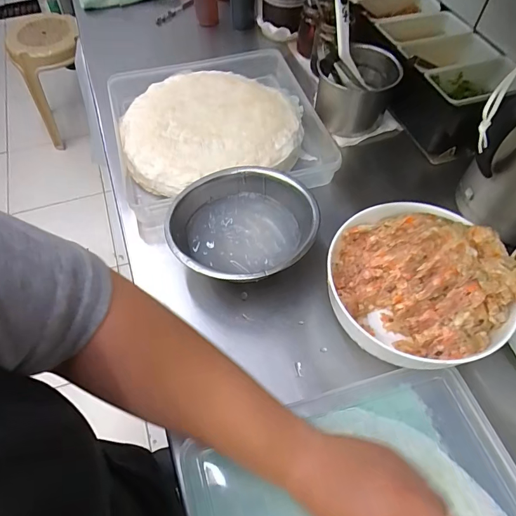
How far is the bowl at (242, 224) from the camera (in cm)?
48.6
